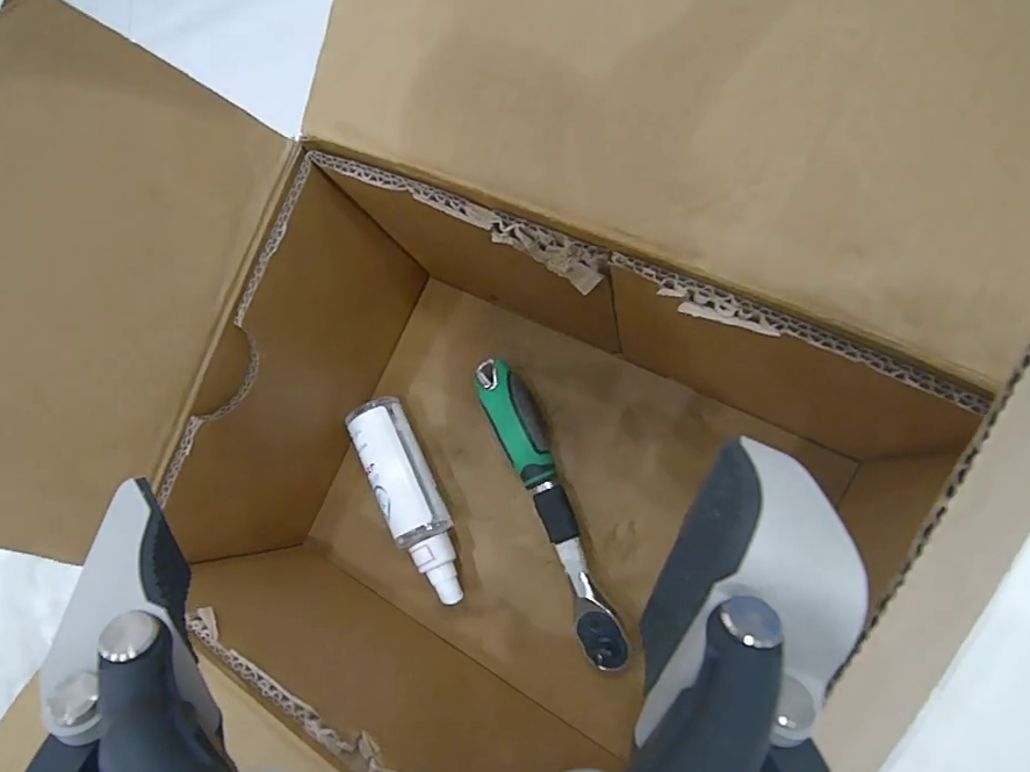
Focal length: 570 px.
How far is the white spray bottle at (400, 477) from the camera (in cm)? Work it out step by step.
True span ≈ 14.5 cm
Edge pixels: (368, 403), (454, 603)
Span in pixels = sqrt((454 - 368)^2 + (603 - 403)^2) = 218 px
Depth = focal length * true span / span in pixels = 570 * 14.5 / 218 = 37.9 cm
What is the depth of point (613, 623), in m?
0.34
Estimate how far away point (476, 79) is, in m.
0.22
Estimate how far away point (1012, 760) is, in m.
0.27
